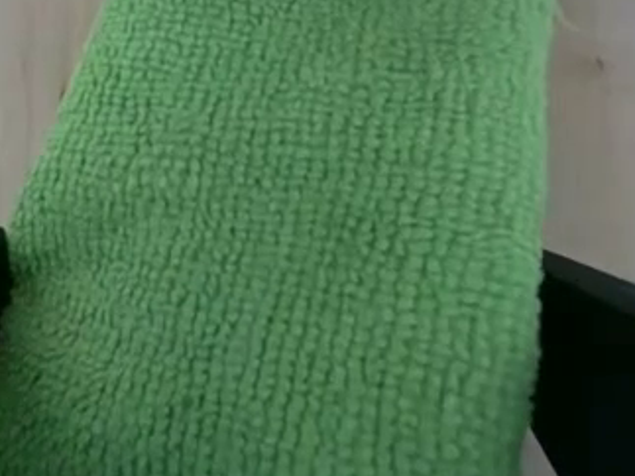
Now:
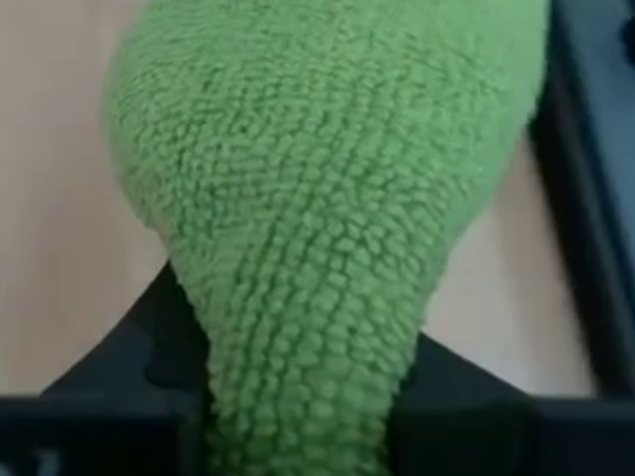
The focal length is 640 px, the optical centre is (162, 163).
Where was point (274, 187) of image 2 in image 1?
moved
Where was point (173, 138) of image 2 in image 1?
moved
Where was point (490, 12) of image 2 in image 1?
moved
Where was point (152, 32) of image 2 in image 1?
moved
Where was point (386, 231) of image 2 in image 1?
moved
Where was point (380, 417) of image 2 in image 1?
on the gripper
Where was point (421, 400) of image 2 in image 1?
on the gripper
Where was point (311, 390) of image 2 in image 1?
on the gripper
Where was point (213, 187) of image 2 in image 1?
moved
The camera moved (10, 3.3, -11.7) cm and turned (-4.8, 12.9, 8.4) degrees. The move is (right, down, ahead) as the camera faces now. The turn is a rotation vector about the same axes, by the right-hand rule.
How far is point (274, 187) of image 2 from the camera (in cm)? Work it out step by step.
Same point in image 1: it moved, so can't triangulate
Estimated depth ≈ 8.3 cm
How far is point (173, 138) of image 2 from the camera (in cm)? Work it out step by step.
Same point in image 1: it moved, so can't triangulate
Estimated depth ≈ 9.3 cm
